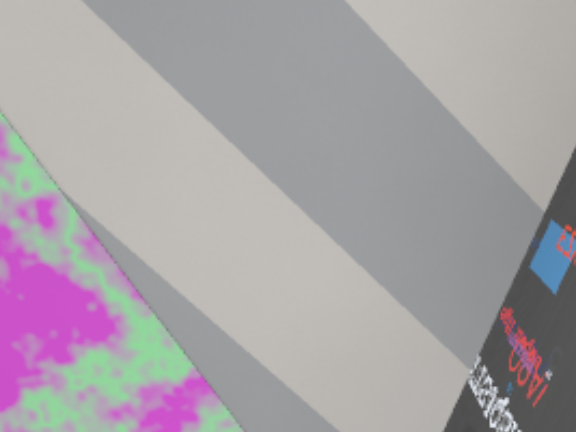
Between the surface at (272, 167) and the surface at (471, 359), the distance is 2.1in.
Between the surface at (72, 227) and the surface at (505, 340), the distance is 3.2in.
Between the surface at (270, 46) and the surface at (102, 396), the distance is 2.9in.
From the viewpoint of this photo, the surface at (102, 396) is 6.1in away.
From the lens, the surface at (505, 340) is about 5.6in away.
The range from the camera to the surface at (328, 316) is 5.9in.
Along the camera's viewing axis, the surface at (72, 227) is 5.7in out.
